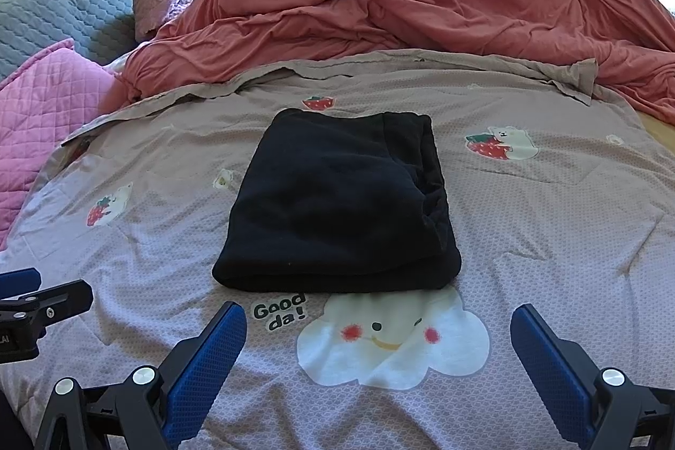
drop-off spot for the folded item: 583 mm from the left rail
Question: Tell me the distance between the camera and the folded garment at <339, 200>. (in centimetres)
Answer: ~26.5 cm

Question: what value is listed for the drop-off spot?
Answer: it's listed as 583 mm from the left rail.

Question: How wide should I open the fingers to get around the folded garment at <339, 200> in centimetres?
Answer: ~19.5 cm

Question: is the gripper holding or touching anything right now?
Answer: no, the jaws in front are open and there's nothing between them.

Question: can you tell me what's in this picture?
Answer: a folded black garment lies on a light bedspread printed with a smiling cloud and strawberries, with gripper jaws at the bottom and pink and coral bedding behind it.

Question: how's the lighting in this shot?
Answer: it looks like soft daylight, a bit dim and bluish near the front, but clear enough to see everything.

